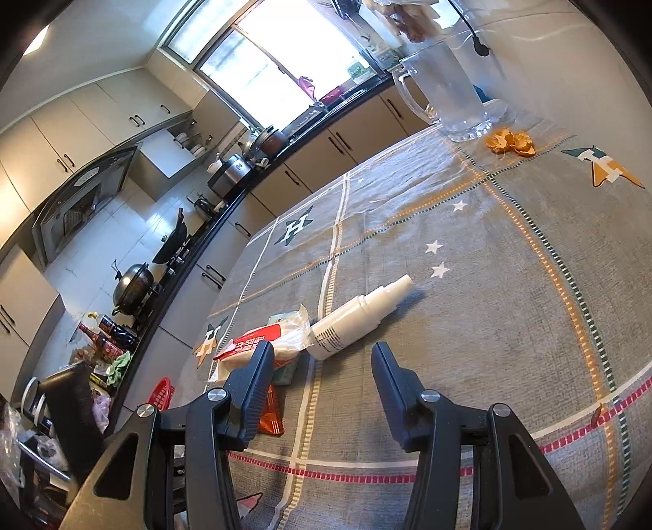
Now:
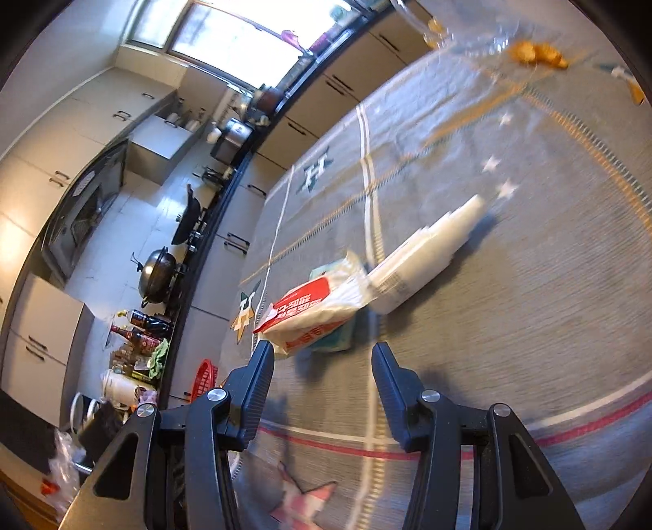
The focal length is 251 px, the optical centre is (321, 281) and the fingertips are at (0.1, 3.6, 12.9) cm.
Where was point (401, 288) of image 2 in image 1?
[334, 340]
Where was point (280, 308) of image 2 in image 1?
[238, 343]
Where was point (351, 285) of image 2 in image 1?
[298, 332]
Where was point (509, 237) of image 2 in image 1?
[432, 309]
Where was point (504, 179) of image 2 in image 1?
[440, 261]
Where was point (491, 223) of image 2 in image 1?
[419, 297]
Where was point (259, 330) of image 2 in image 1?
[218, 357]
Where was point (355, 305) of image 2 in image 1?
[296, 348]
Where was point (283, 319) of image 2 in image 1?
[238, 352]
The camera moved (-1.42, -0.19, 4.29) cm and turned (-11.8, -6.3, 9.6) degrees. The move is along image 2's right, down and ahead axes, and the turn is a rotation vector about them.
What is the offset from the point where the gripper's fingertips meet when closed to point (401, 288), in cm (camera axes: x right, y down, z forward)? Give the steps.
Same point in image 1: (334, 340)
Lens distortion: too large to triangulate
Depth by eye ≈ 15.0 cm
Right of the camera = (x − centre x) × depth / focal length = (401 − 321) × 15.0 / 251 = 4.8 cm
Down from the camera = (y − centre y) × depth / focal length = (288 − 281) × 15.0 / 251 = 0.4 cm
From the fingertips = (right, down, depth) − fingertips = (4.8, 0.4, 15.0) − (0.1, 3.6, 12.9) = (4.7, -3.2, 2.1) cm
Would closing now pinch that exact spot? no
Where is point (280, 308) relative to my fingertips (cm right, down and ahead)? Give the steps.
Same point in image 1: (238, 343)
Lens distortion: too large to triangulate
Depth by eye ≈ 19.8 cm
Right of the camera = (x − centre x) × depth / focal length = (280 − 321) × 19.8 / 251 = -3.2 cm
Down from the camera = (y − centre y) × depth / focal length = (308 − 281) × 19.8 / 251 = 2.1 cm
From the fingertips = (right, down, depth) − fingertips = (-3.2, 2.1, 19.8) − (0.1, 3.6, 12.9) = (-3.3, -1.5, 6.9) cm
Would closing now pinch that exact spot? no
